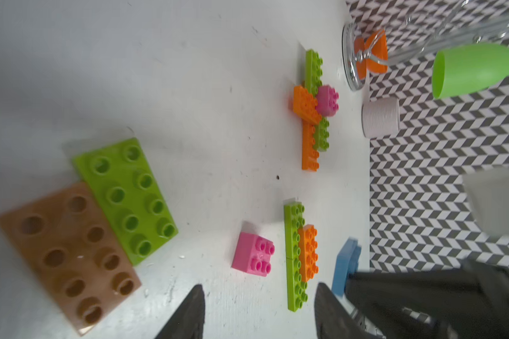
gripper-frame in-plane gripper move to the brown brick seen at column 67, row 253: 3 in left, then 0 in up
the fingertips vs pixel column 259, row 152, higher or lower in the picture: lower
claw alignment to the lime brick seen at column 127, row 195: 3 in left, then 1 in up
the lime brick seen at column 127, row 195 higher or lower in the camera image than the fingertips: higher
